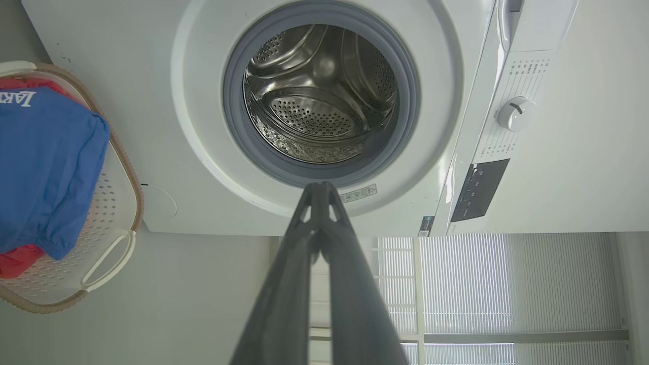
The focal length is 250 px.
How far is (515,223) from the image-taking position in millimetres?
592

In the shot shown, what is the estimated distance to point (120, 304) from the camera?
575 mm

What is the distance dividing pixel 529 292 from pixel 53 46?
2.527 metres

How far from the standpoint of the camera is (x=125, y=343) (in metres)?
0.584

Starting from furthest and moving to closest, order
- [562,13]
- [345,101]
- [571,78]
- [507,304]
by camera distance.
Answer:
[507,304] → [345,101] → [571,78] → [562,13]

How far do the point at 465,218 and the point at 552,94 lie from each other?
0.291 meters

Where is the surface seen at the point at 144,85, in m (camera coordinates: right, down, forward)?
(-0.301, -0.152, 0.413)

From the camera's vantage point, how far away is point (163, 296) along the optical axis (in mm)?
723

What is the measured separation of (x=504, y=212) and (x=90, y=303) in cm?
93.3

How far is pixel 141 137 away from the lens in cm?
47.2

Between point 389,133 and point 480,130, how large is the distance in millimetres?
161

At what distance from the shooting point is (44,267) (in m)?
0.358

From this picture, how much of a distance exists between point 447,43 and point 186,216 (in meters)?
0.633

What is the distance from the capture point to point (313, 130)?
2.892 ft

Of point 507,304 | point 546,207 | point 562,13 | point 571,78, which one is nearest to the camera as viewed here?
point 562,13

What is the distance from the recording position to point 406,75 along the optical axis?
0.402 m

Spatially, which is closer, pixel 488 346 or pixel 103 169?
pixel 103 169

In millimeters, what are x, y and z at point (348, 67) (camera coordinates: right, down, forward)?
(79, -319, 730)

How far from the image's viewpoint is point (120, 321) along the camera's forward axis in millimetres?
570

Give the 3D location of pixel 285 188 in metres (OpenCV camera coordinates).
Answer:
(-0.079, 0.028, 0.546)

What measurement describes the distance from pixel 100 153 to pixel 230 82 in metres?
0.231

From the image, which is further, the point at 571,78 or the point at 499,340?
the point at 499,340

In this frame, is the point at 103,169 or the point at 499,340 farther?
the point at 499,340
